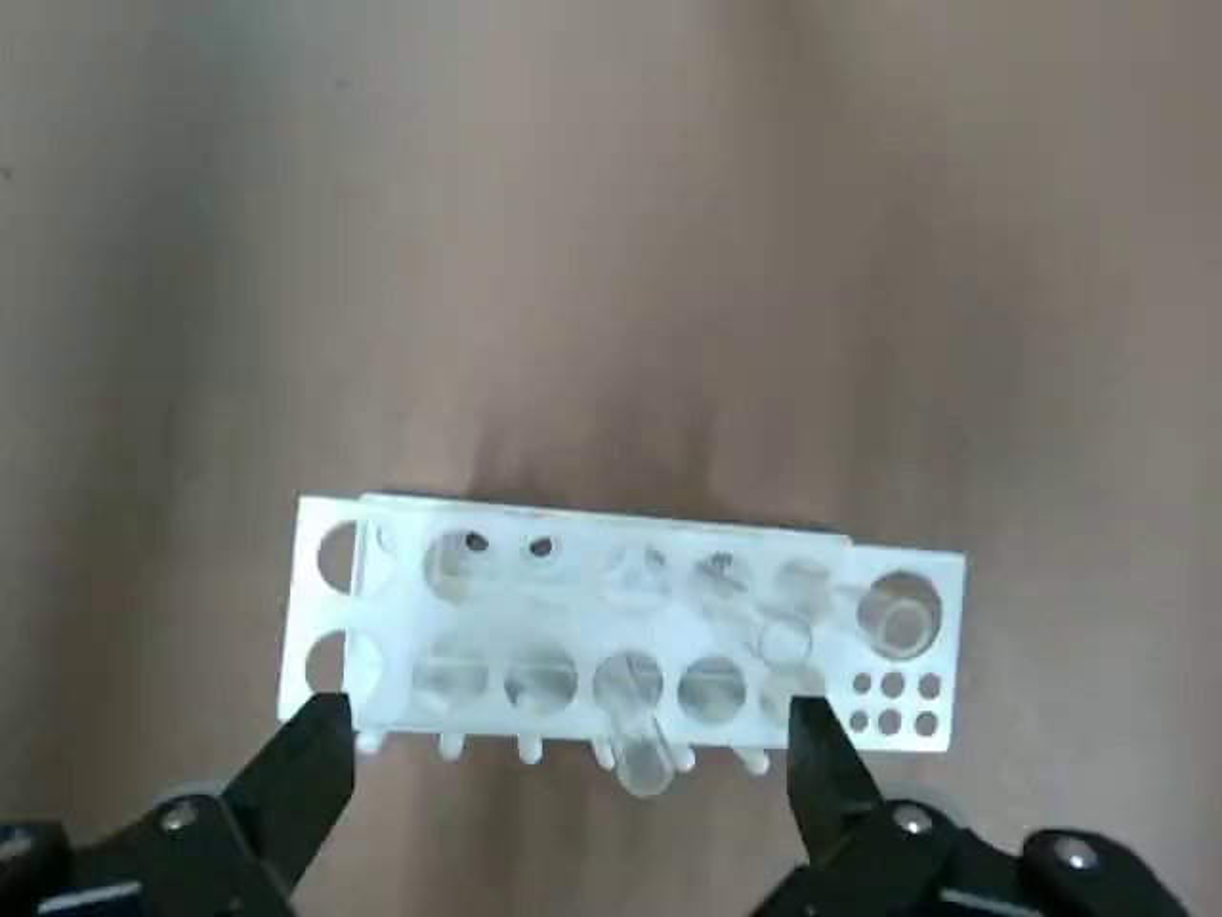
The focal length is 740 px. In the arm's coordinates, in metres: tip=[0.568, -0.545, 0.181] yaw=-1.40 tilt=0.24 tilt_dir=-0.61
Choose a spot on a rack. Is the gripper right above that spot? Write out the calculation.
Rack: at (621, 717)
Spot straight below the gripper: (549, 637)
Offset right in the picture ≈ 0.023 m
Offset up in the picture ≈ -0.026 m
Picture right, in the arm's axes = (cos(yaw), sin(yaw)) = (cos(-1.40), sin(-1.40)) = (0.170, -0.985)
Picture up, in the arm's axes = (-sin(yaw), cos(yaw)) = (0.985, 0.170)
Move = offset right * picture right + offset up * picture up = 0.023 * (0.170, -0.985) + (-0.026) * (0.985, 0.170) = (-0.022, -0.027) m
Goal = tip + move = (0.568, -0.545) + (-0.022, -0.027) = (0.546, -0.572) m
Length of the move = sqrt((-0.022)^2 + (-0.027)^2) = 0.035 m
Lined up (within 0.02 m)? 0.035 >= 0.02, so no
